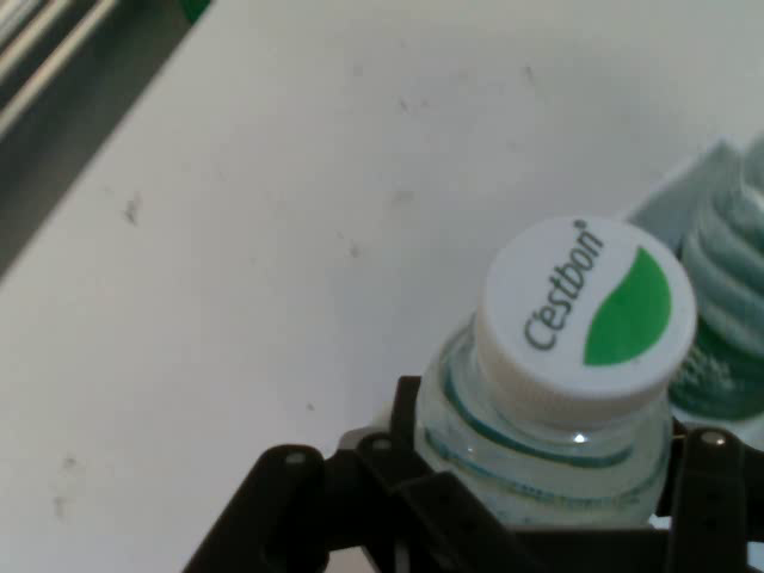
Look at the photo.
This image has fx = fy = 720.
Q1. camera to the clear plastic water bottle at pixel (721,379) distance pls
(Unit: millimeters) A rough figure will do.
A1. 248 mm.

